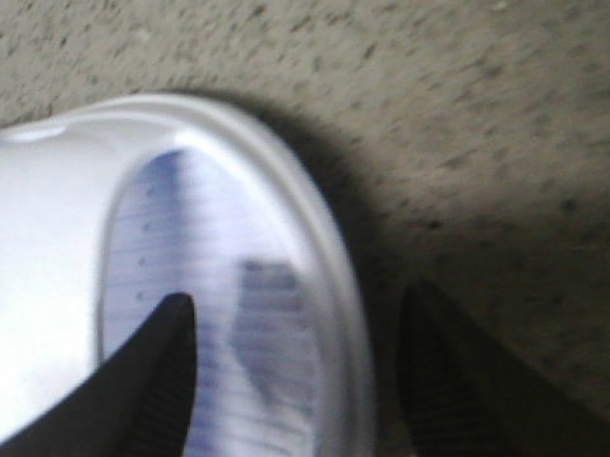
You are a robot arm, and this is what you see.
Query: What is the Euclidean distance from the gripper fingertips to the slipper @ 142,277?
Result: Around 4.3 centimetres.
